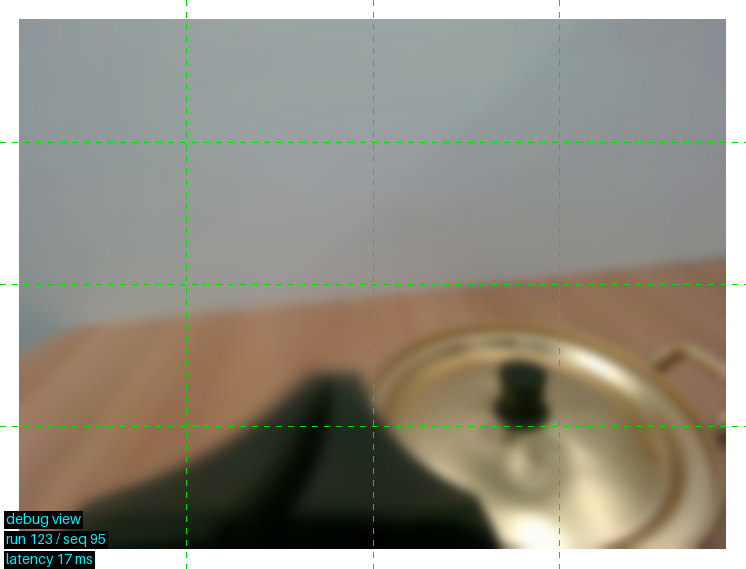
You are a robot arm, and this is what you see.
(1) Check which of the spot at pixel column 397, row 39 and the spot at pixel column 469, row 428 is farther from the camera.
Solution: the spot at pixel column 397, row 39
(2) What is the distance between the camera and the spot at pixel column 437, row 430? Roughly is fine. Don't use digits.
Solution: nine inches
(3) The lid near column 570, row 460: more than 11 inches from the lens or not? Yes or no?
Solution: no
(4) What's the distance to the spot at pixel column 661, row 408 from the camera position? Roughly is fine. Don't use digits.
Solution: nine inches
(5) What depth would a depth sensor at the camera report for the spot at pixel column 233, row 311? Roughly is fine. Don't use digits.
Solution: twenty inches
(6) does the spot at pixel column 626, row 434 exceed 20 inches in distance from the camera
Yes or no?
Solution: no
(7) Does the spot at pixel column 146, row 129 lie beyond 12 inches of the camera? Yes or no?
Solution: yes
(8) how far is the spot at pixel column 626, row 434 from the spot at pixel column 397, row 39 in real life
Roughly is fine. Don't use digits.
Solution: fourteen inches
